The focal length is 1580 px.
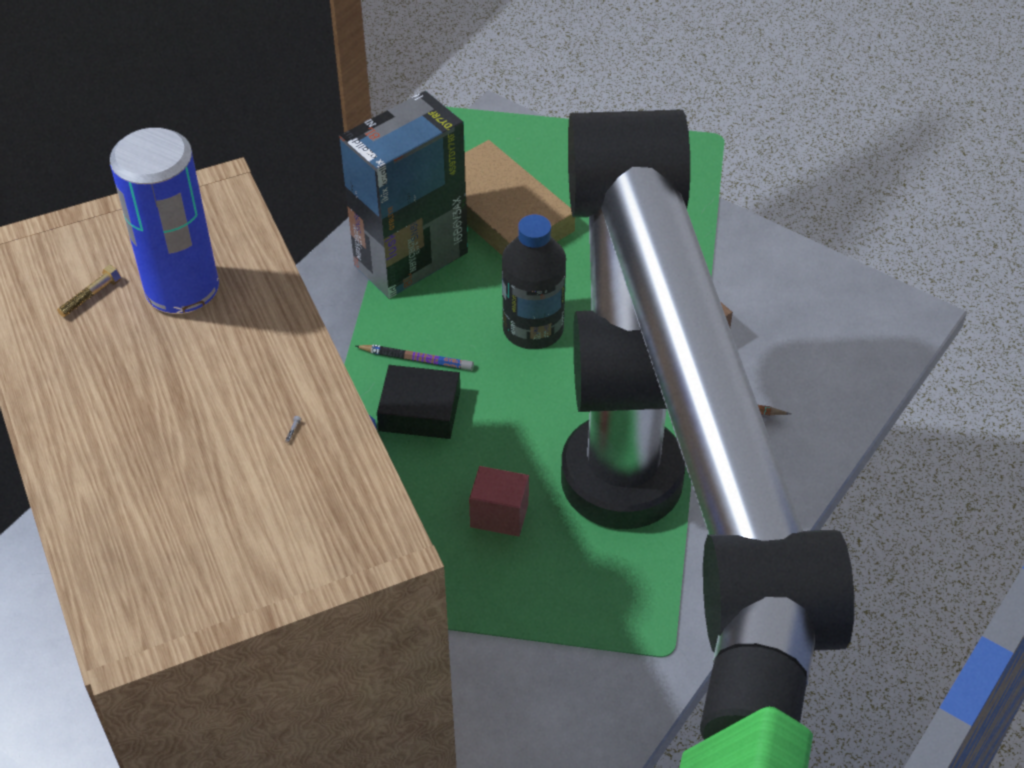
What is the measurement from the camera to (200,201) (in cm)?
107.2

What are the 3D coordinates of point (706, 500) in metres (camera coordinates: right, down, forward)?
(0.141, 0.084, 1.145)

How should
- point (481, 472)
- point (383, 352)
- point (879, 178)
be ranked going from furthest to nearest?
point (879, 178)
point (383, 352)
point (481, 472)

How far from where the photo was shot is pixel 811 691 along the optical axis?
7.218ft

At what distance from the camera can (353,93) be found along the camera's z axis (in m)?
2.83

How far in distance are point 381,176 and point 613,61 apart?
1.70m

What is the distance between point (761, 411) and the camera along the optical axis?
148.7 cm

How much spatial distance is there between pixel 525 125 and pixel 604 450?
1.712 feet

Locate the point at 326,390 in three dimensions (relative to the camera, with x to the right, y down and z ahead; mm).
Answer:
(-127, 4, 1081)

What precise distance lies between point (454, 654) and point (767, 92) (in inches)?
75.89

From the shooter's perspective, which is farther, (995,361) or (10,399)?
(995,361)

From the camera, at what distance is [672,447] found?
1425mm

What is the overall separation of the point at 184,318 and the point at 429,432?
391mm

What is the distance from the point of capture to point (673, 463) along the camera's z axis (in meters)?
1.41

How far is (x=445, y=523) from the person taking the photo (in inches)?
55.71

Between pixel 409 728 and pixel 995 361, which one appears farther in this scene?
pixel 995 361

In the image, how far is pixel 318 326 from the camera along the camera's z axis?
1.12 meters

